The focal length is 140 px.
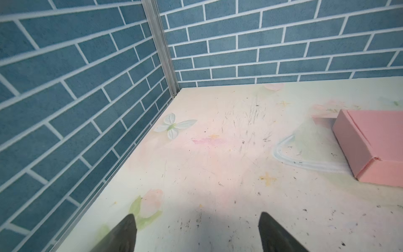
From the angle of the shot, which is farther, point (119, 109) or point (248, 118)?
point (119, 109)

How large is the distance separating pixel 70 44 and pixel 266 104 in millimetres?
442

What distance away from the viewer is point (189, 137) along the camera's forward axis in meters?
0.34

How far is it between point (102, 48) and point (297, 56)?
1.710ft

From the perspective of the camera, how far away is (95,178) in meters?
0.33

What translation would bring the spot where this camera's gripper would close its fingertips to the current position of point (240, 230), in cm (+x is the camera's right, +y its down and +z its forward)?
(5.8, 6.3, 9.1)

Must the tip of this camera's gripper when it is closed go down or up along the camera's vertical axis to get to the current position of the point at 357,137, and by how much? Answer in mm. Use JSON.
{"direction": "up", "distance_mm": 52}

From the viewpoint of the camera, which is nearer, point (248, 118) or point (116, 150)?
point (248, 118)

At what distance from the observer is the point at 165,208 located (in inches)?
8.95

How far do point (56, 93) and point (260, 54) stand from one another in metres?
0.52

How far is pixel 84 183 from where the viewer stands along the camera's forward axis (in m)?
0.31

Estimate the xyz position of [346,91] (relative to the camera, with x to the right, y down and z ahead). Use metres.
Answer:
(0.368, -0.106, 0.345)

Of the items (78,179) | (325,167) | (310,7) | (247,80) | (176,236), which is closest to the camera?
(176,236)

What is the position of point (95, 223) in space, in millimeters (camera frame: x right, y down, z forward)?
(-166, 131, 232)

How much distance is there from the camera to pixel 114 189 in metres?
0.27

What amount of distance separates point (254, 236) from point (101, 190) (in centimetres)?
33.9

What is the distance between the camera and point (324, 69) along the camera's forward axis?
16.22 inches

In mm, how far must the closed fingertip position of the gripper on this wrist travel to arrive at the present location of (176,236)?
130

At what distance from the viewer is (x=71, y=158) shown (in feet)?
0.92

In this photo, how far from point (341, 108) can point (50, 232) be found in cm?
62.5

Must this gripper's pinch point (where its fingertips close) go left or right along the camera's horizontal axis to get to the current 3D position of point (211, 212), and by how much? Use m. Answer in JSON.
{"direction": "right", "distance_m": 0.023}

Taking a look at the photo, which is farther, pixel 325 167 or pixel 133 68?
pixel 133 68

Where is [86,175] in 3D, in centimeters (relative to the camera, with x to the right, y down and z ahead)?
(-24.0, 7.6, 31.1)

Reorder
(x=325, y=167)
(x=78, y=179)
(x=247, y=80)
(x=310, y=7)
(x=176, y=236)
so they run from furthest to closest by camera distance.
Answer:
(x=247, y=80) > (x=310, y=7) > (x=78, y=179) > (x=325, y=167) > (x=176, y=236)

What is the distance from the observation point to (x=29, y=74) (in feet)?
0.72

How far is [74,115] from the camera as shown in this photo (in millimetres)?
281

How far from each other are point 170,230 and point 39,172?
0.24 metres
